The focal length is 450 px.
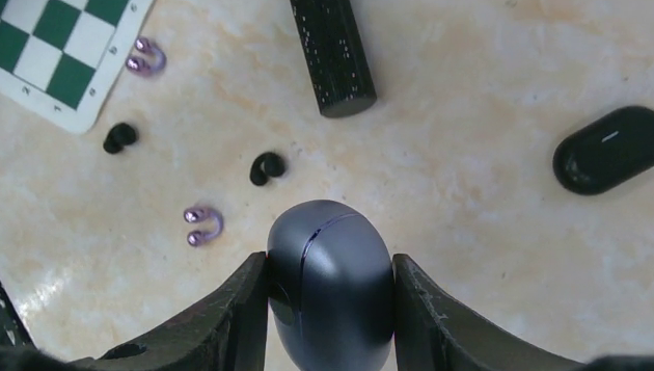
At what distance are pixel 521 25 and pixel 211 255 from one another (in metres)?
0.267

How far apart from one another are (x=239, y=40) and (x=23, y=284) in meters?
0.262

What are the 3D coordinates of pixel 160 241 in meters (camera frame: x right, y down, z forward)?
(-0.125, 0.042, 0.342)

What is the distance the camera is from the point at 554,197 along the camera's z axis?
0.910 ft

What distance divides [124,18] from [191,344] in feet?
1.183

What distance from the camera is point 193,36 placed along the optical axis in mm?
353

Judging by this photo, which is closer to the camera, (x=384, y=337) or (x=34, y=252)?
(x=384, y=337)

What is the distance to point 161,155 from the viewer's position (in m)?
0.349

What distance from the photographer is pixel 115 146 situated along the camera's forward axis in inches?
13.81

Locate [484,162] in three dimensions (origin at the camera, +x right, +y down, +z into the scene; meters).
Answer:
(0.103, -0.015, 0.290)

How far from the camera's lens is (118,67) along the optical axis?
14.38 inches

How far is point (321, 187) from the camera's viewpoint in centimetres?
31.6

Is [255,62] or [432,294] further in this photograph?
[255,62]

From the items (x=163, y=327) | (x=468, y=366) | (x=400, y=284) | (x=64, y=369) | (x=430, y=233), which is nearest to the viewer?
(x=64, y=369)

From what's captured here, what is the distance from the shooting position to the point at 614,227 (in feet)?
0.876

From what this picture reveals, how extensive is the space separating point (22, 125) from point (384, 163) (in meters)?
0.306

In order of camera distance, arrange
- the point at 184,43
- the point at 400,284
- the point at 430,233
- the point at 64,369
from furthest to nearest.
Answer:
1. the point at 184,43
2. the point at 430,233
3. the point at 400,284
4. the point at 64,369

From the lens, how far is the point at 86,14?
37.8 cm

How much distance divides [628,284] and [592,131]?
0.315 ft

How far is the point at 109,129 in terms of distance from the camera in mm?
363

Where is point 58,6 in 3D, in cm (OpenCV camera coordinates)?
(-22.3, -14.8, 38.6)

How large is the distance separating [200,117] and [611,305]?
307mm

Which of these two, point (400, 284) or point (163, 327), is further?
point (400, 284)
